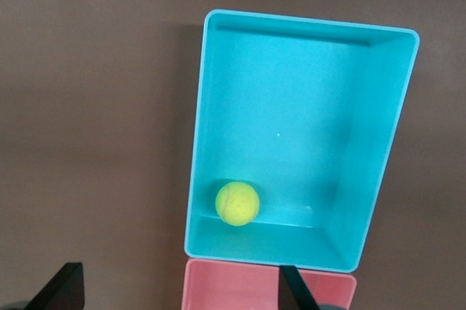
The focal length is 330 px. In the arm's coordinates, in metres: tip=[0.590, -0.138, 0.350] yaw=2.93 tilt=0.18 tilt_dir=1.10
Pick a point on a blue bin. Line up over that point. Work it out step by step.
Blue bin: pixel (302, 94)
Spot straight below the gripper: (206, 125)
Gap right in the picture ≈ 0.140 m
Gap up in the picture ≈ 0.044 m
Picture right, in the arm's axes = (cos(yaw), sin(yaw)) = (cos(2.93), sin(2.93)) = (-0.978, 0.210)
Picture up, in the arm's axes = (-sin(yaw), cos(yaw)) = (-0.210, -0.978)
Move = gap right · picture right + gap up · picture up = 0.140 · (-0.978, 0.210) + 0.044 · (-0.210, -0.978) = (-0.146, -0.014) m
Goal = tip + move = (0.590, -0.138) + (-0.146, -0.014) = (0.444, -0.152) m
Distance to move = √((-0.146)² + (-0.014)²) = 0.147 m
Lined up already (within 0.02 m)? 0.147 ≥ 0.02, so no
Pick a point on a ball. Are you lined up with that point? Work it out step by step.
Ball: pixel (236, 201)
Spot straight below the gripper: (206, 125)
Gap right in the picture ≈ 0.043 m
Gap up in the picture ≈ -0.102 m
Picture right, in the arm's axes = (cos(yaw), sin(yaw)) = (cos(2.93), sin(2.93)) = (-0.978, 0.210)
Picture up, in the arm's axes = (-sin(yaw), cos(yaw)) = (-0.210, -0.978)
Move = gap right · picture right + gap up · picture up = 0.043 · (-0.978, 0.210) + (-0.102) · (-0.210, -0.978) = (-0.021, 0.109) m
Goal = tip + move = (0.590, -0.138) + (-0.021, 0.109) = (0.569, -0.029) m
Distance to move = √((-0.021)² + 0.109²) = 0.111 m
Lined up (within 0.02 m)? 0.111 ≥ 0.02, so no
